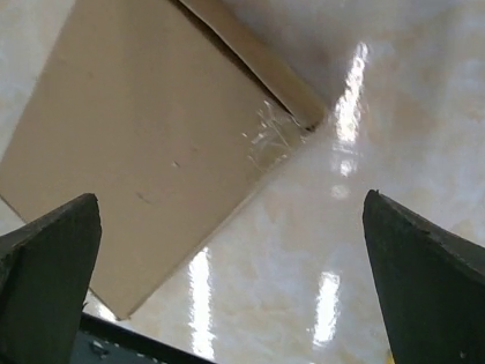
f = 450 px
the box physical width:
128 millimeters
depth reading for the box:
227 millimeters
